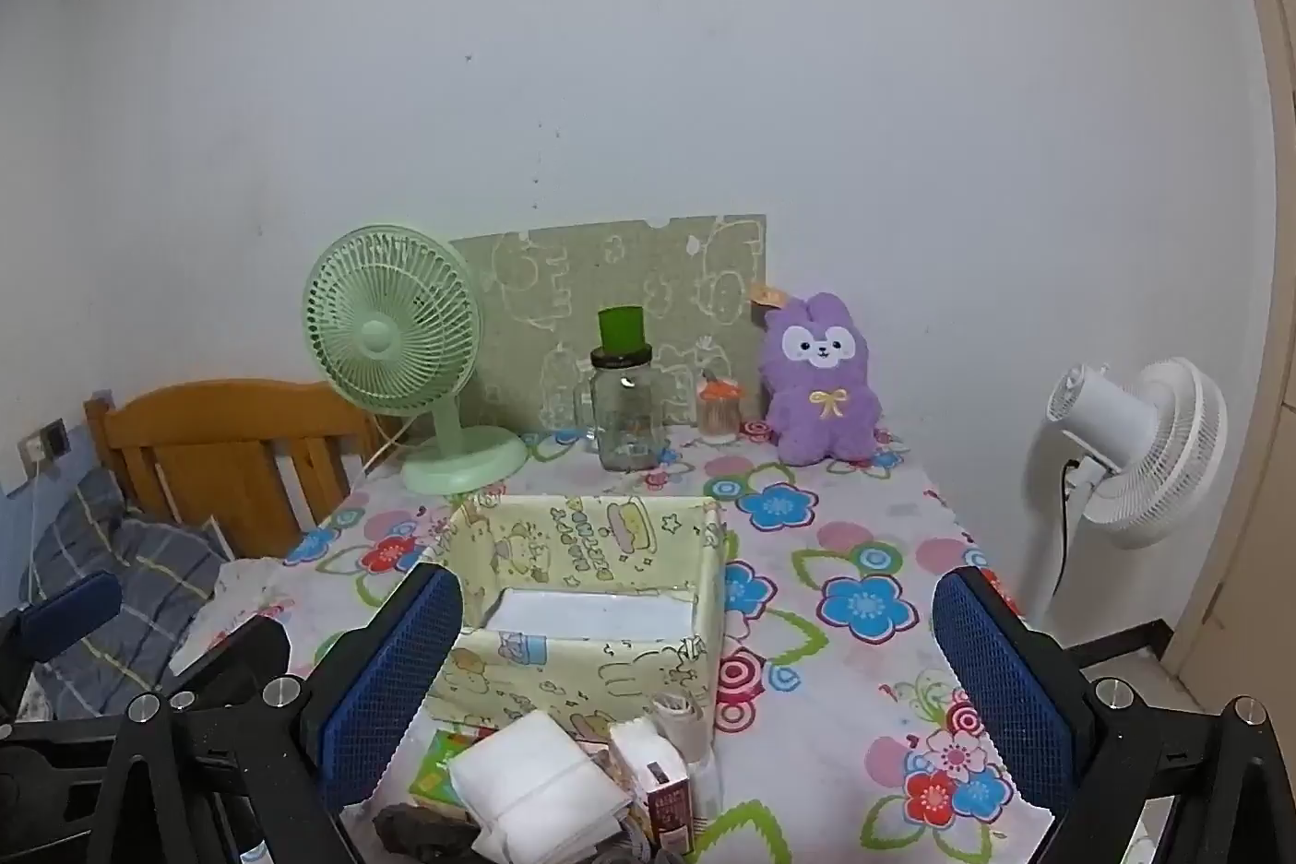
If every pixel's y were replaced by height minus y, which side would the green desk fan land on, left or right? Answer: left
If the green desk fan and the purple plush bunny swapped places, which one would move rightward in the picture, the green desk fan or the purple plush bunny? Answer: the green desk fan
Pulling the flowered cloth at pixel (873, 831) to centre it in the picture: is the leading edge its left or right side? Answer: left
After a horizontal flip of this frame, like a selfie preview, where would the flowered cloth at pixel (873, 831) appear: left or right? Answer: left
